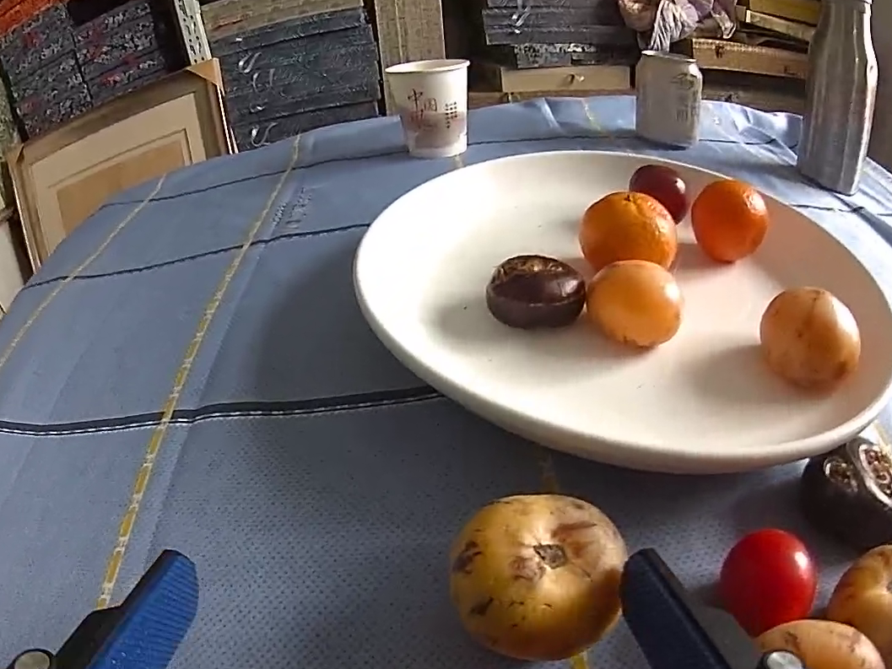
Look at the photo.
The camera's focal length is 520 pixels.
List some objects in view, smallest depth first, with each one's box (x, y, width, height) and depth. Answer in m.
red cherry tomato: [717, 529, 101, 108], 0.106 m
light orange fruit: [586, 260, 97, 88], 0.182 m
dark purple fruit: [486, 255, 101, 74], 0.200 m
light orange fruit: [580, 192, 98, 78], 0.205 m
light orange fruit: [690, 179, 80, 83], 0.216 m
white can: [635, 51, 68, 96], 0.356 m
white paper cup: [385, 59, 84, 99], 0.372 m
wooden picture frame: [8, 61, 227, 207], 1.016 m

